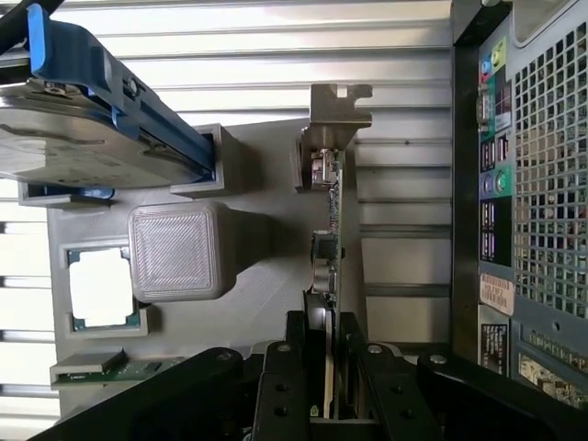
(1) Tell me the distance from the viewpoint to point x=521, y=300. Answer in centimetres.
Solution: About 17.7 cm.
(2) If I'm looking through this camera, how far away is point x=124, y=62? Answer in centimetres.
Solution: About 26.2 cm.
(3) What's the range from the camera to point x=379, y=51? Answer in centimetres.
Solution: About 24.6 cm.
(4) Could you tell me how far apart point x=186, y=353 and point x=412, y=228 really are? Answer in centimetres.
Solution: About 17.6 cm.
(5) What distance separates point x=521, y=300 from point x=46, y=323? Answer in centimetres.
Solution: About 30.9 cm.
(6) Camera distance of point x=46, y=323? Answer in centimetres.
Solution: About 26.4 cm.
